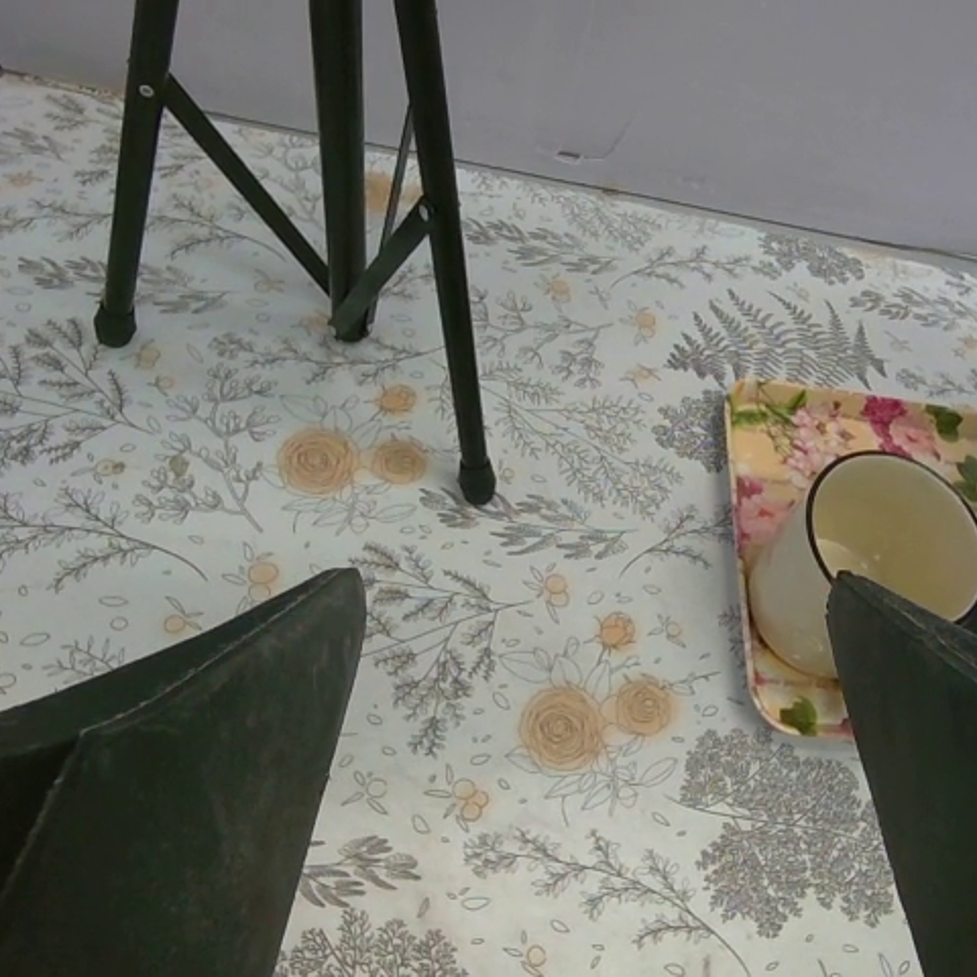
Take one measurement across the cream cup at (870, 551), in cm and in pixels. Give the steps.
Real size ~ 11.4 cm
Edges: (749, 607), (968, 508)
Size in pixels = sqrt((968 - 749)**2 + (607 - 508)**2) = 240 px
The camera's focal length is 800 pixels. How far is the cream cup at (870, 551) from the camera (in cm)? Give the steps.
Depth = focal length * real size / size in pixels = 800 * 11.4 / 240 = 38.0 cm
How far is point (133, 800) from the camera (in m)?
0.076
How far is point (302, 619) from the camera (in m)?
0.120
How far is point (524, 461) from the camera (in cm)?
43.6
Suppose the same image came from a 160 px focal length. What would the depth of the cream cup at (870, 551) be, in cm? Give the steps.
Depth = focal length * real size / size in pixels = 160 * 11.4 / 240 = 7.6 cm
